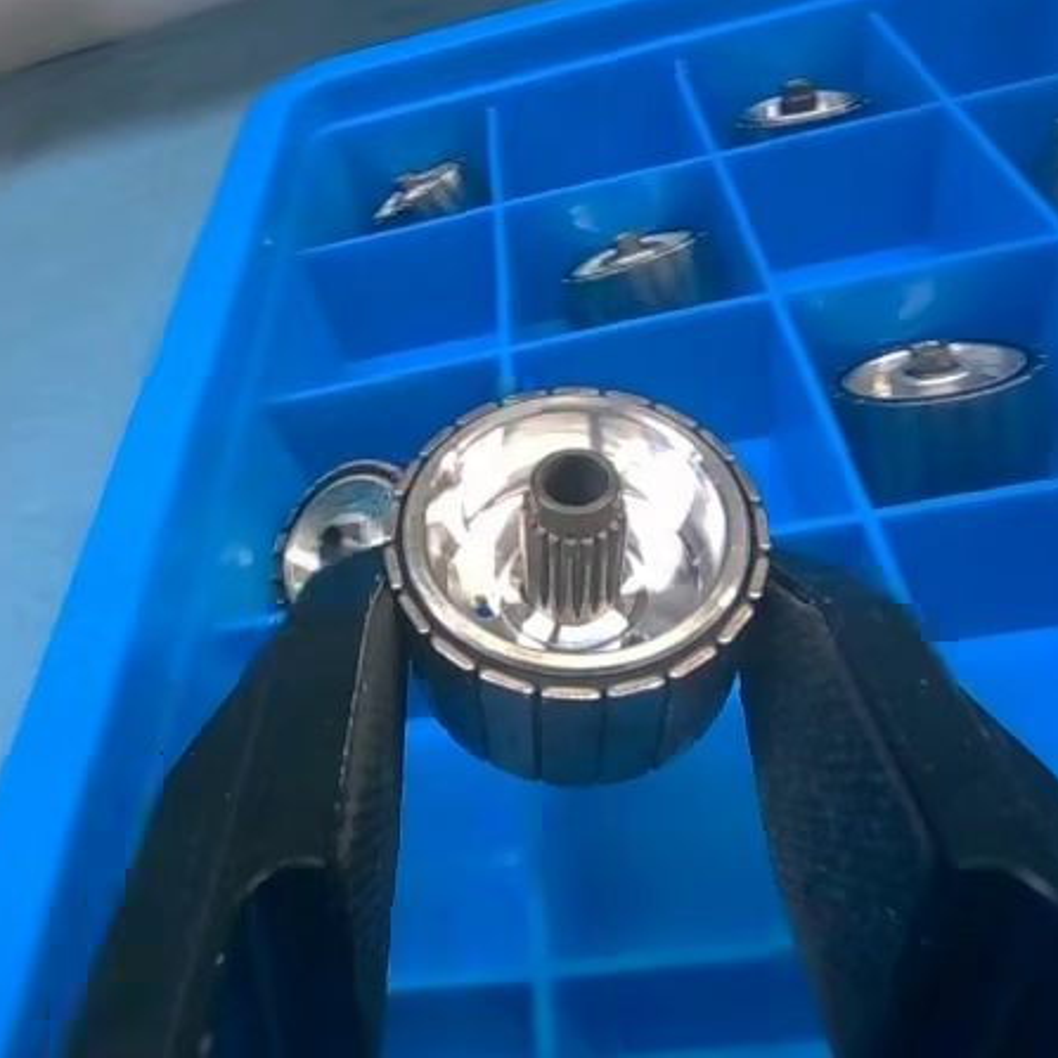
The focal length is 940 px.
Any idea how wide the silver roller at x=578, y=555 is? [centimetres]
3.6 centimetres.
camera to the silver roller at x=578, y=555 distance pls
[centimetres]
8.7 centimetres.
